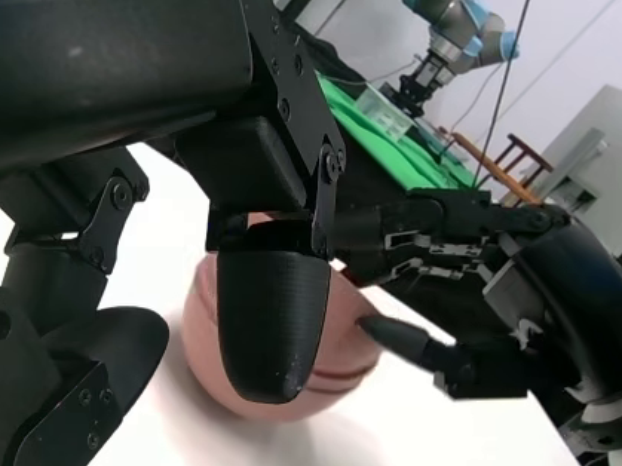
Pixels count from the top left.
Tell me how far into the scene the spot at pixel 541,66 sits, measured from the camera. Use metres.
2.236 m, roughly.

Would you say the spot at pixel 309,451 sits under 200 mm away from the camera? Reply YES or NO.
NO

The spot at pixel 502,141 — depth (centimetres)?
That's 233.5 cm.

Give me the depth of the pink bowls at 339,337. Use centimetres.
It's about 30.1 cm away.

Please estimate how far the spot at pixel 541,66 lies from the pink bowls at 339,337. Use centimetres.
Close to 220.7 cm.

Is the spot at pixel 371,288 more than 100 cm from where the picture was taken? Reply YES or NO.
NO

